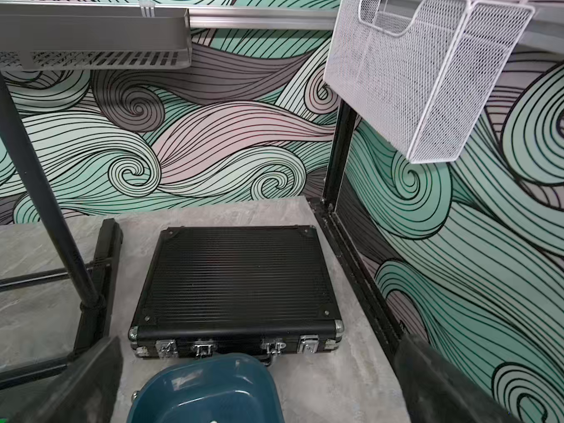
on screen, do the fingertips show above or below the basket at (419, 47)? The fingertips appear below the basket at (419, 47) in the camera image.
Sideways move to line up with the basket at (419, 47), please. 17.3cm to the right.
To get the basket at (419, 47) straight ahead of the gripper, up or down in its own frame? It's up in the gripper's frame.
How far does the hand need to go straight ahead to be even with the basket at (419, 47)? Something like 26.8cm.
